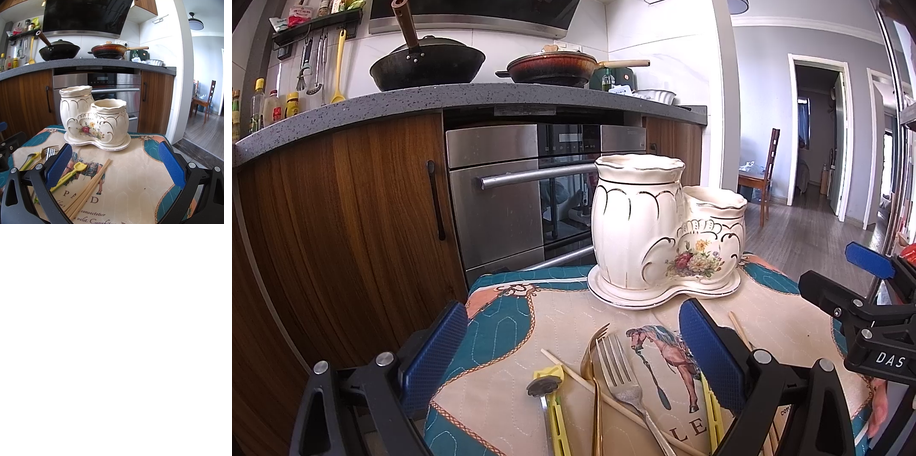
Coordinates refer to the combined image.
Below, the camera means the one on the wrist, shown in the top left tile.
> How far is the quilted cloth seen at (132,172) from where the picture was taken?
Seen from the camera, the quilted cloth seen at (132,172) lies at a depth of 184 millimetres.
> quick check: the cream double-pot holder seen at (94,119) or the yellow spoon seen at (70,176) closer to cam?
Of the cream double-pot holder seen at (94,119) and the yellow spoon seen at (70,176), the camera is closer to the yellow spoon.
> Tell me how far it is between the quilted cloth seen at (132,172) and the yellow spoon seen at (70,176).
The quilted cloth seen at (132,172) and the yellow spoon seen at (70,176) are 124 millimetres apart.
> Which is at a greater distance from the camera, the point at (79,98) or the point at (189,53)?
Comparing how far the point at (79,98) and the point at (189,53) are from the camera, the farther is the point at (189,53).
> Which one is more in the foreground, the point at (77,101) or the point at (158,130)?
Of the two, the point at (77,101) and the point at (158,130), the one nearest the camera is the point at (77,101).
